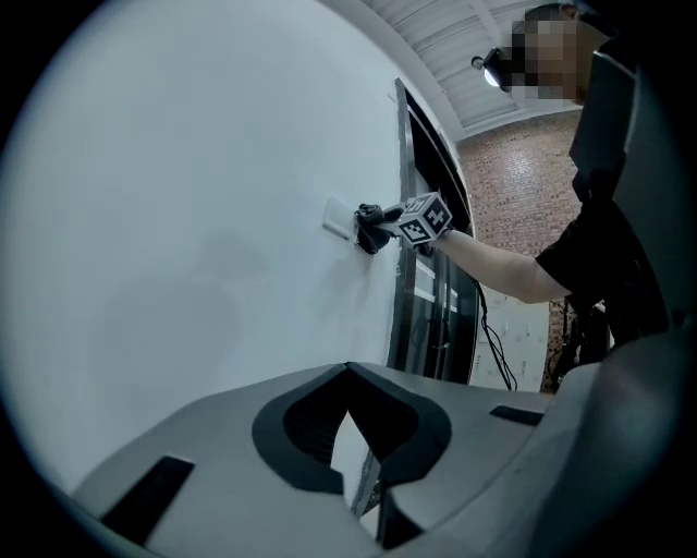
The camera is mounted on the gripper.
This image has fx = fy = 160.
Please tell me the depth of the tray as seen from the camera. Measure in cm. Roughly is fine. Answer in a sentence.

I can't spot any tray.

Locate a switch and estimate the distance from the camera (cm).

(x=337, y=218), 38 centimetres

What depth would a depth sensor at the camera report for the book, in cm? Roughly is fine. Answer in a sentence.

No book in view, so I can't say.

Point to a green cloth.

This photo doesn't show any green cloth.

